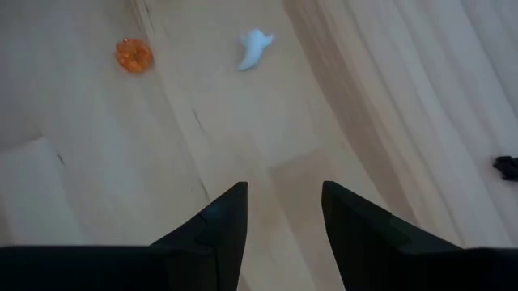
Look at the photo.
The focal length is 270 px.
Is the orange pumpkin at (133, 55) positioned to the left or right of the gripper in this frame?
(A) left
(B) right
A

Tell me whether the jaws would still fall short of the orange pumpkin at (133, 55) once pushed 2.6 inches along their axis.
(A) Yes
(B) No
A

